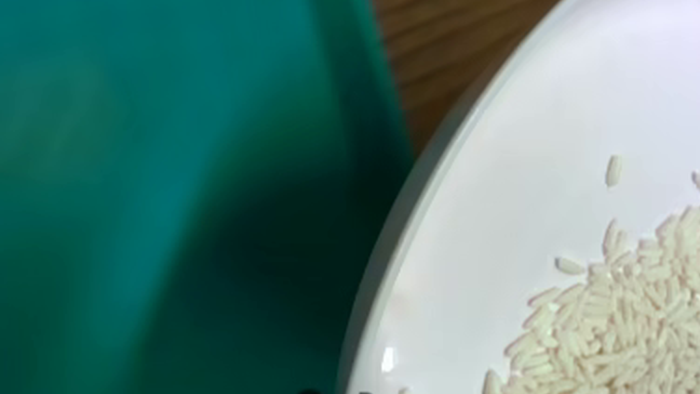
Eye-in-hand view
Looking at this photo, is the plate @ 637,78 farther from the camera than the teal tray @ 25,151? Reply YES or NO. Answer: NO
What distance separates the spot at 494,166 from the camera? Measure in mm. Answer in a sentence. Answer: Seen from the camera, the spot at 494,166 lies at a depth of 108 mm.
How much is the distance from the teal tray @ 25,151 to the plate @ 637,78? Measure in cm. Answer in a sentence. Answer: The distance separating the teal tray @ 25,151 and the plate @ 637,78 is roughly 15.7 cm.
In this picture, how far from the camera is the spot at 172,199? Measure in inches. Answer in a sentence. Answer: Looking through the camera, the spot at 172,199 is about 7.5 in away.
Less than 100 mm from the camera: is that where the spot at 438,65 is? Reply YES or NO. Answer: NO
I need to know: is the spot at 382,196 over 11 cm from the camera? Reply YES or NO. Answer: YES
